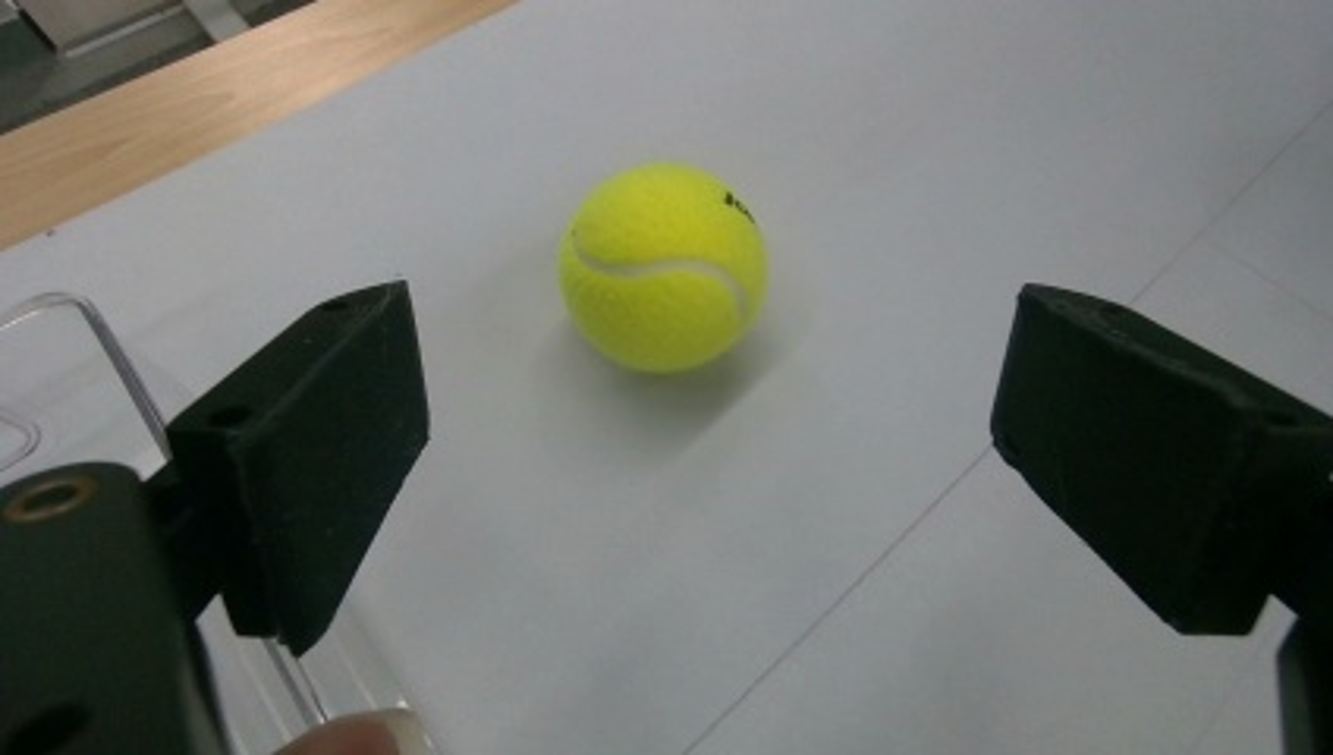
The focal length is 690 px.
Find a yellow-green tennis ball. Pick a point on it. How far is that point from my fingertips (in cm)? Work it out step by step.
Where the fingertips would meet: pixel (696, 348), depth ≈ 10.8 cm
Yellow-green tennis ball: pixel (664, 259), depth ≈ 19.0 cm
Forward = object depth - fingertip depth = 19.0 - 10.8 = 8.2 cm
Right of the fingertips ≈ -0.5 cm
Down from the fingertips ≈ -2.8 cm
Total distance = √(forward² + right² + down²) = √(8.2² + (-0.5)² + (-2.8)²) = 8.7 cm
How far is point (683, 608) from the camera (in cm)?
20.3
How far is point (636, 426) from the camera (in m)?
0.231
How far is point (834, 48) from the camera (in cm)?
32.7
